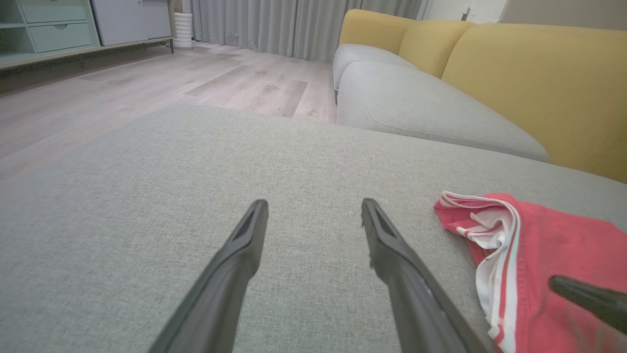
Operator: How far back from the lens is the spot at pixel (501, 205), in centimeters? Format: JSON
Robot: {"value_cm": 19.4}
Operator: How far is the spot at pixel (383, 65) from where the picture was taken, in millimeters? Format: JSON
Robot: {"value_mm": 1276}
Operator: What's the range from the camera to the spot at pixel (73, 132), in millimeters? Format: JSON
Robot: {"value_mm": 974}
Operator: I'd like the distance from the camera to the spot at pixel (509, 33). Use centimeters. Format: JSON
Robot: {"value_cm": 97.6}
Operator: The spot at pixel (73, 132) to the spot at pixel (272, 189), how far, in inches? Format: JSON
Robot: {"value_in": 49.0}
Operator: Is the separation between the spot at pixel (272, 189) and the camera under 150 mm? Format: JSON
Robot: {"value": false}
